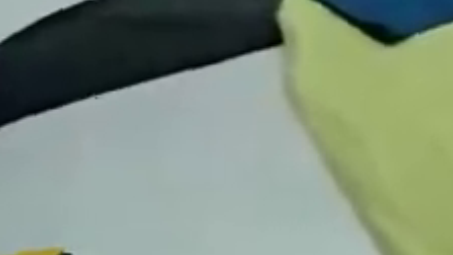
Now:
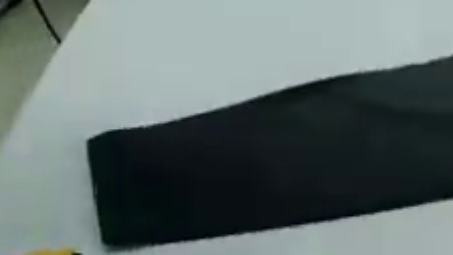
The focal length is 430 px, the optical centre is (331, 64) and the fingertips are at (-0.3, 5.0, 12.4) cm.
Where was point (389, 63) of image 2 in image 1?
out of view
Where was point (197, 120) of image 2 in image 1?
out of view
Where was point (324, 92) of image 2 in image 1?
[73, 16]
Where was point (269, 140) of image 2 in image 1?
[23, 60]
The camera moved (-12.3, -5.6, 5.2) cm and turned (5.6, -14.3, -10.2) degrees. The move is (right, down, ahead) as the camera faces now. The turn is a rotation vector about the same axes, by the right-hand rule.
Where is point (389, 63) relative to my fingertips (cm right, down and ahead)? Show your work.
In image 1: out of view, so can't triangulate
Estimated depth ≈ 35.1 cm
Right of the camera = (x − centre x) × depth ÷ focal length = (389 − 331) × 35.1 ÷ 430 = 4.7 cm
Down from the camera = (y − centre y) × depth ÷ focal length = (63 − 64) × 35.1 ÷ 430 = -0.1 cm
From the fingertips = (right, down, depth) − fingertips = (4.7, -0.1, 35.1) − (-0.3, 5.0, 12.4) = (5.0, -5.1, 22.7) cm
Between the fingers? no
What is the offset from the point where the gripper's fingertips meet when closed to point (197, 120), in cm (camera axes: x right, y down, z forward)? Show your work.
In image 1: out of view, so can't triangulate
Estimated depth ≈ 27.4 cm
Right of the camera ≈ -8.9 cm
Down from the camera ≈ 3.7 cm
From the fingertips = (right, down, depth) − fingertips = (-8.9, 3.7, 27.4) − (-0.3, 5.0, 12.4) = (-8.6, -1.3, 15.0) cm
Between the fingers? no
